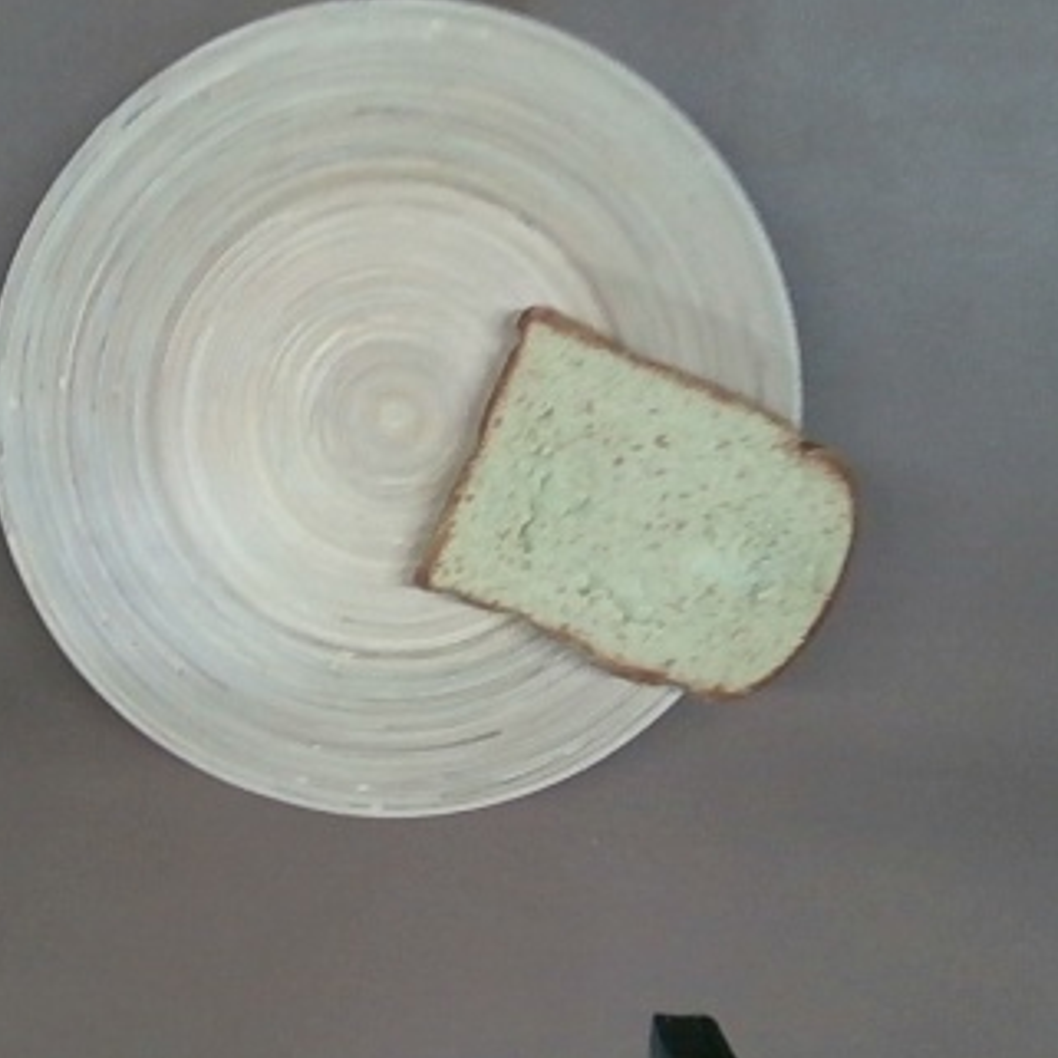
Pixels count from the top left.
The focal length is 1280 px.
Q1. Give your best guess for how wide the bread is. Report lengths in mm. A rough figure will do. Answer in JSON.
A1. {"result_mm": 140}

